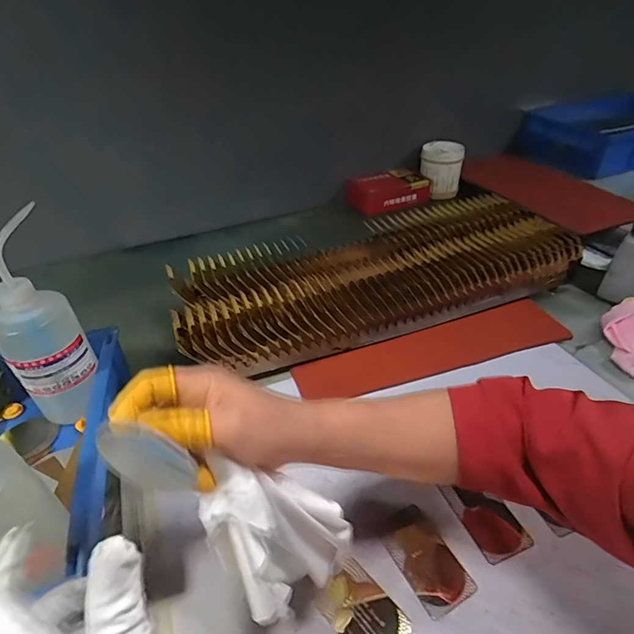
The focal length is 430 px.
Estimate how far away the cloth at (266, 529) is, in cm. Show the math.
Endpoints: (205, 458), (288, 606)
Real span ≈ 11.4 cm
Apparent span = √((288 − 205)² + (606 − 458)²) = 170 px
Distance = focal length × real span ÷ apparent span = 430 × 11.4 ÷ 170 = 28.8 cm
